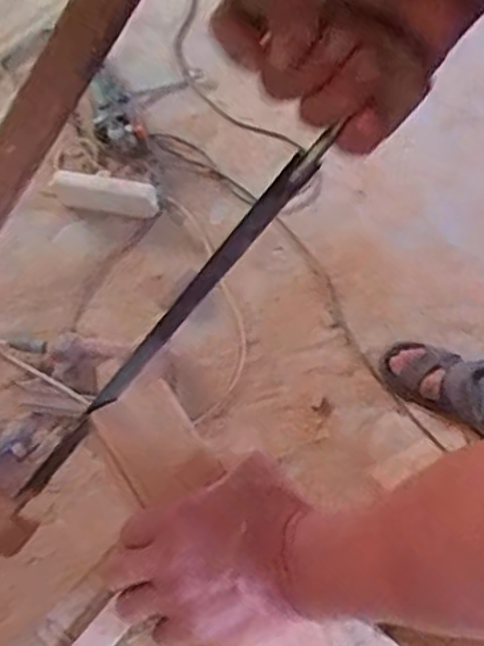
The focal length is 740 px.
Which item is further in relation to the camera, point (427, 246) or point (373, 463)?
point (427, 246)

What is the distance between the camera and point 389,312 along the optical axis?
1.41 metres

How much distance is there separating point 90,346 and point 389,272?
0.57m

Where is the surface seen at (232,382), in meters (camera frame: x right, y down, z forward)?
(-0.016, 0.106, 1.313)

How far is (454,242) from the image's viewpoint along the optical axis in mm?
1497

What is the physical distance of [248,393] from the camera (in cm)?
132.2

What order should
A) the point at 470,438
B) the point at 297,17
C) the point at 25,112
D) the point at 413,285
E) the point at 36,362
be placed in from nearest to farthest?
the point at 297,17 < the point at 25,112 < the point at 470,438 < the point at 36,362 < the point at 413,285

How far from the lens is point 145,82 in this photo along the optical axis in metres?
1.46

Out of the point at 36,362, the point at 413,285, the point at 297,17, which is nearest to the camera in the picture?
the point at 297,17

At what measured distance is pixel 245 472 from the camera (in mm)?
489

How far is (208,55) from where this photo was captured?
4.997 feet

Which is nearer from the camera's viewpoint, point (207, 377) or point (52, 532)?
point (52, 532)

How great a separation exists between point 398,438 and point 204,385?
1.158 ft

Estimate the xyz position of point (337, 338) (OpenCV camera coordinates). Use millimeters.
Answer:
(177, 30, 1363)

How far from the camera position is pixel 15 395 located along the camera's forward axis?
125.8 centimetres

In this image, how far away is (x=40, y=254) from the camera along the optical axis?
1.41 m

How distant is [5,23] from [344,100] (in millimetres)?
1313

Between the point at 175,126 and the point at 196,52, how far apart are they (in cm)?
16.0

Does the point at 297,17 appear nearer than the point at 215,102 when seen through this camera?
Yes

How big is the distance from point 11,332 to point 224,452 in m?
0.43

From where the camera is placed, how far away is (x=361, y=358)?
1.35 meters

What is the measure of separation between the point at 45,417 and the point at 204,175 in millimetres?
572

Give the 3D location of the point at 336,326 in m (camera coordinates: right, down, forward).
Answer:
(0.175, 0.008, 1.367)
